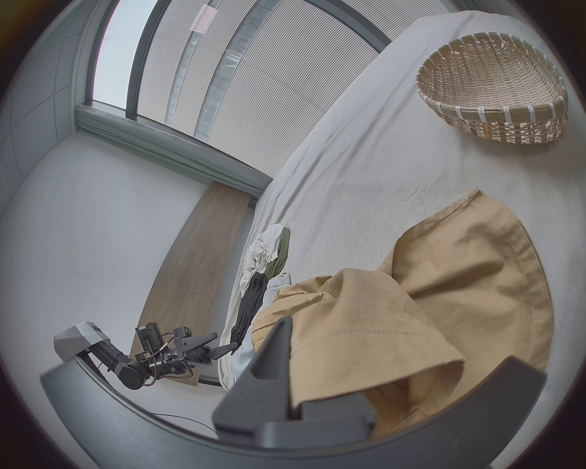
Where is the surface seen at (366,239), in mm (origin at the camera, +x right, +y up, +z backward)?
(133, -8, -268)

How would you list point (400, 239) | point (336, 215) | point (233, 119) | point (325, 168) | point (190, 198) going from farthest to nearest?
point (190, 198) → point (233, 119) → point (325, 168) → point (336, 215) → point (400, 239)

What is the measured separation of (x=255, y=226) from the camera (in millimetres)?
1115

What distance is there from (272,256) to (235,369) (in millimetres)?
407

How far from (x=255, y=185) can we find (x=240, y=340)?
3.993ft

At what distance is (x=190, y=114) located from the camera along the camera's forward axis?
0.975m

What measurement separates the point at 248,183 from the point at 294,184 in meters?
0.756

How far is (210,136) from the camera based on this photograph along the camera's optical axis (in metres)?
1.142

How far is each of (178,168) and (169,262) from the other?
0.921 m

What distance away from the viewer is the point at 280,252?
1.780ft

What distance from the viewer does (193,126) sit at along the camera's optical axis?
1065mm

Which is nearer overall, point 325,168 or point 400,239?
point 400,239

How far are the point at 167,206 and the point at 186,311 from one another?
2.705 feet

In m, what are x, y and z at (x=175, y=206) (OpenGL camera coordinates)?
(-0.937, 0.227, -1.078)

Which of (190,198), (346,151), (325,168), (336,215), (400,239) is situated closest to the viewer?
(400,239)

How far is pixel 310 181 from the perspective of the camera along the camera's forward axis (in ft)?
1.913

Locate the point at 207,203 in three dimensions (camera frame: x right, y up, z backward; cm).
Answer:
(-69.2, 25.5, -119.1)

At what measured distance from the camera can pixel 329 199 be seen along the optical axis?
0.422m

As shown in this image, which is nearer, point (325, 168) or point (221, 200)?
point (325, 168)

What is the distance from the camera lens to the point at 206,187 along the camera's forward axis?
1.368 m

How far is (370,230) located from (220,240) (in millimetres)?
1054

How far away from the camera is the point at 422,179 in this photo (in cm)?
19.9

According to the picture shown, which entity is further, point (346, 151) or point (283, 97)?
point (283, 97)
